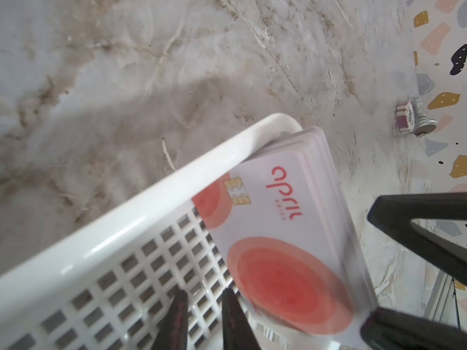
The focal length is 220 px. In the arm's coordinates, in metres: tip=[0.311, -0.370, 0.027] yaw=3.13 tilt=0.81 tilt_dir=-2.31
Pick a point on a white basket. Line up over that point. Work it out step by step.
White basket: at (78, 306)
Spot straight below the gripper: (190, 296)
Gap right in the image ≈ -0.046 m
Gap up in the image ≈ 0.006 m (measured in the arm's xy plane; from this camera angle, the point appears below the landing spot)
Image right, in the arm's axes = (cos(yaw), sin(yaw)) = (cos(3.13), sin(3.13)) = (-1.000, 0.012)
Image up, in the arm's axes = (-sin(yaw), cos(yaw)) = (-0.012, -1.000)
Move = gap right × image right + gap up × image up = -0.046 × (-1.000, 0.012) + 0.006 × (-0.012, -1.000) = (0.046, -0.007) m
Goal = tip + move = (0.311, -0.370) + (0.046, -0.007) = (0.357, -0.377) m
Distance to move = √(0.046² + (-0.007)²) = 0.047 m
Already lined up (within 0.02 m)? 0.047 ≥ 0.02, so no
